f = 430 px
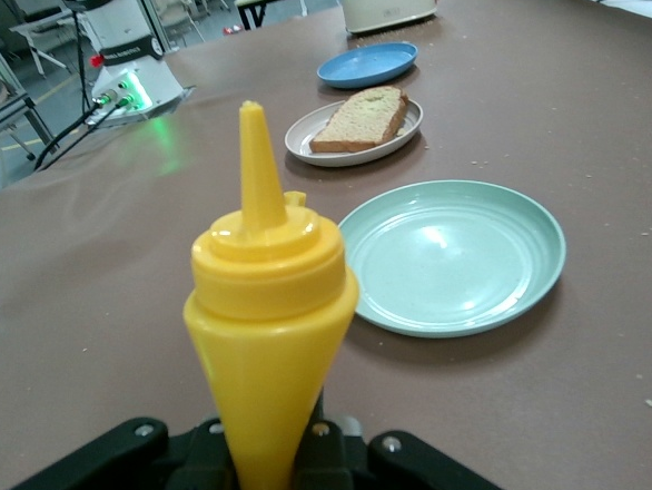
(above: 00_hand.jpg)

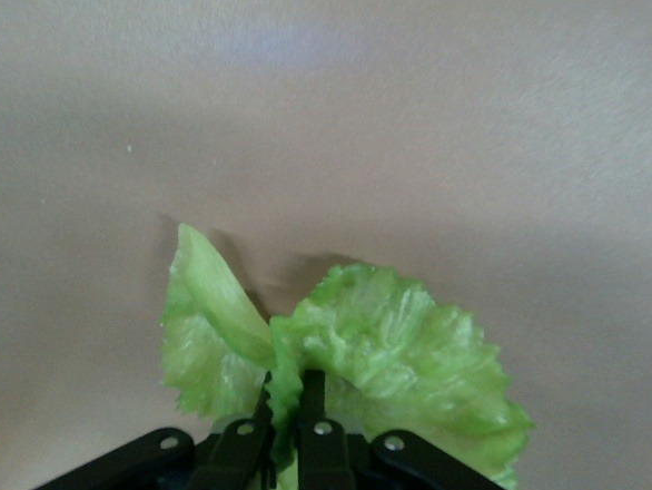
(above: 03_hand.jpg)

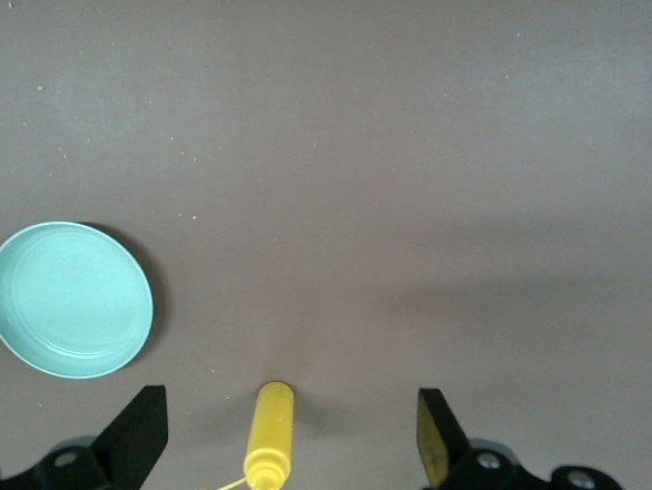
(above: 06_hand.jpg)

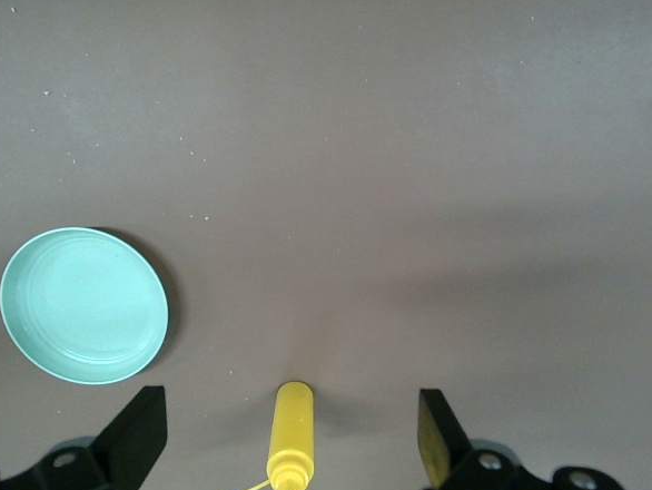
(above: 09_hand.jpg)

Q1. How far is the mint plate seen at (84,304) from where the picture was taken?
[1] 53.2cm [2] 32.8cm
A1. 1

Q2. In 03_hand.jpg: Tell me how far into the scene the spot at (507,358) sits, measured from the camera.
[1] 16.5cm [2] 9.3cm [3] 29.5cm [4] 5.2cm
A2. 1

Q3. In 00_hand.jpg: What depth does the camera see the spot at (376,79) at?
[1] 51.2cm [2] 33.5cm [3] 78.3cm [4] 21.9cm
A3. 3

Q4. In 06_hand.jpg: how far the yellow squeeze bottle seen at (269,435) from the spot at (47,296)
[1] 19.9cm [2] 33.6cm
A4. 2

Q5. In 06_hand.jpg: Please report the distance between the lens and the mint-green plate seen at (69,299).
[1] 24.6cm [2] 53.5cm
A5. 2

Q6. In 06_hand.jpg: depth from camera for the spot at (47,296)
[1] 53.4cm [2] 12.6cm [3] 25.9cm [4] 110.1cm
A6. 1

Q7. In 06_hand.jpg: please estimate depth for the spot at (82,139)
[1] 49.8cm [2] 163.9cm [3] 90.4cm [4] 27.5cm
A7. 1

